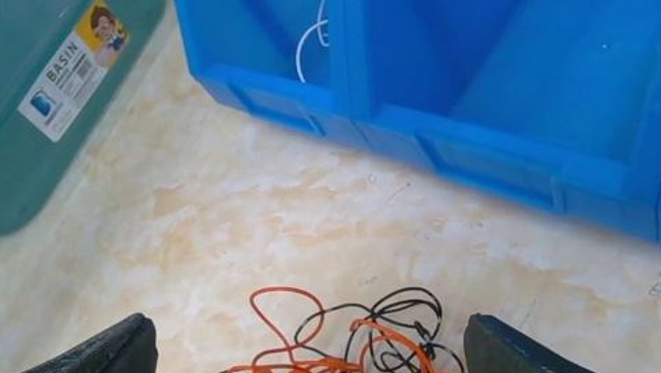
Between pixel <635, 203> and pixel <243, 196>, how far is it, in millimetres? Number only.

252

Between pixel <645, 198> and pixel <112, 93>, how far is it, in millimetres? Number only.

468

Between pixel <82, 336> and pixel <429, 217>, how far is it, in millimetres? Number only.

256

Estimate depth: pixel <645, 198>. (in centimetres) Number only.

21.7

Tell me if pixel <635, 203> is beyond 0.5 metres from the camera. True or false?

false

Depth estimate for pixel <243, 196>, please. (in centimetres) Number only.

40.3

